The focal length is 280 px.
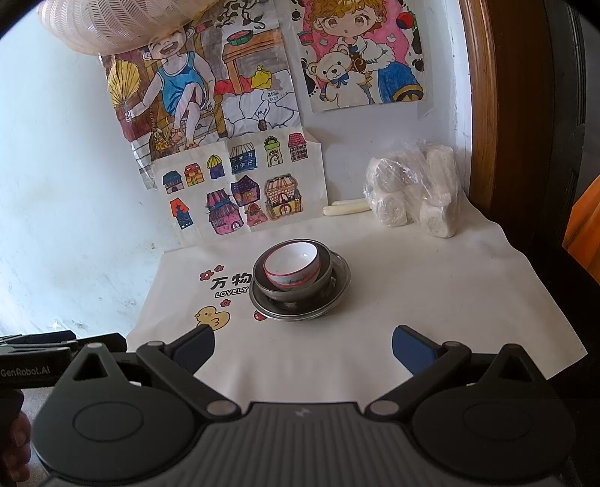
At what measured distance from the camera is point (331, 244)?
1.858ft

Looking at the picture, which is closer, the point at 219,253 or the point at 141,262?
the point at 219,253

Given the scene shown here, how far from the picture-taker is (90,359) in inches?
2.53

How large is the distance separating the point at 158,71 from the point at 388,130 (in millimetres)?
516

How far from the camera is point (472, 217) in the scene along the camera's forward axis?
53.5 cm

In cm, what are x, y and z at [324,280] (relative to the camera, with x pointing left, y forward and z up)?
(-3.2, 41.4, -3.0)

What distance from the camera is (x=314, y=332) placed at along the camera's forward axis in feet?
1.33

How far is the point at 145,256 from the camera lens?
68.0 centimetres

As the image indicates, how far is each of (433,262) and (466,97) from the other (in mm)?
395

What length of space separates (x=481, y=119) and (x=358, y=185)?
1.101 ft

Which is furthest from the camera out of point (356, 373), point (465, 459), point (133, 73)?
point (133, 73)

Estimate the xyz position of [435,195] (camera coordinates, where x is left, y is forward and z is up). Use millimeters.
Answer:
(-246, 463, 121)

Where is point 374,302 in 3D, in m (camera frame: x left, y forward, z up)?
(-0.112, 0.427, -0.067)

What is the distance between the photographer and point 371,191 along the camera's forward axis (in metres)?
0.56

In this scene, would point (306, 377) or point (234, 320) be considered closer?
point (306, 377)

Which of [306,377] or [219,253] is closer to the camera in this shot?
[306,377]

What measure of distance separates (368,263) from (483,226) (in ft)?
0.92

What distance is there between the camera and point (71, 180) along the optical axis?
507 mm

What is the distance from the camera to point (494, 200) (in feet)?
1.69

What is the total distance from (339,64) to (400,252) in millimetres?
403

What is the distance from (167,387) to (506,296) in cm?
47.9

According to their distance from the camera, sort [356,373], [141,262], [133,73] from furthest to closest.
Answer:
1. [141,262]
2. [133,73]
3. [356,373]

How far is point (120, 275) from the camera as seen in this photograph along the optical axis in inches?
27.76
